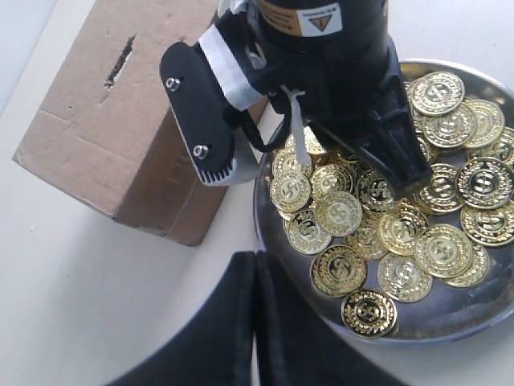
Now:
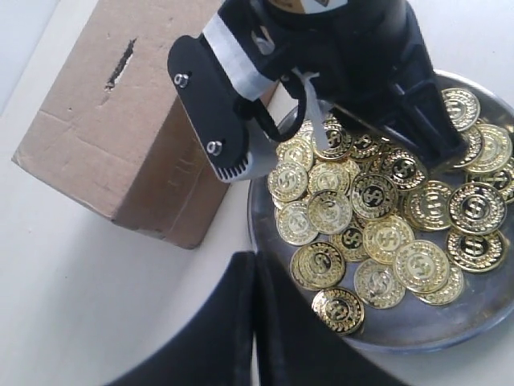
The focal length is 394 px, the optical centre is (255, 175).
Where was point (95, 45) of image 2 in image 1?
[94, 43]
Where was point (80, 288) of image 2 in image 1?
[82, 286]
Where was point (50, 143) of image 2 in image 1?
[51, 142]
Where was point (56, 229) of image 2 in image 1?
[58, 228]
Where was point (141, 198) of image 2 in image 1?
[142, 195]
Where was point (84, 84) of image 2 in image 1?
[84, 83]
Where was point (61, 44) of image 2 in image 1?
[60, 43]
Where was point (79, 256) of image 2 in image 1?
[81, 255]
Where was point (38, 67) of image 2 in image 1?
[37, 67]
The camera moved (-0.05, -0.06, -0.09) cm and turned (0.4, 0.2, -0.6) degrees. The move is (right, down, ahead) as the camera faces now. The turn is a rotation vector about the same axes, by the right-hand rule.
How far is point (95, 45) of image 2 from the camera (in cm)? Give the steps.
Same point in image 1: (94, 43)
Lens distortion: small
Corrected for the turn = (94, 43) rotated by (-0.4, -0.2, 0.6) degrees = (94, 44)
Parallax in x = 94 - 95 = -1 px, too small to triangulate
Depth: about 32.4 cm
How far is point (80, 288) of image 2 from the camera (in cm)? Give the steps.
Same point in image 1: (82, 286)
Lens distortion: small
Corrected for the turn = (82, 286) rotated by (-0.4, -0.2, 0.6) degrees = (79, 287)
Parallax in x = 79 - 80 = -1 px, too small to triangulate
Depth: about 38.9 cm
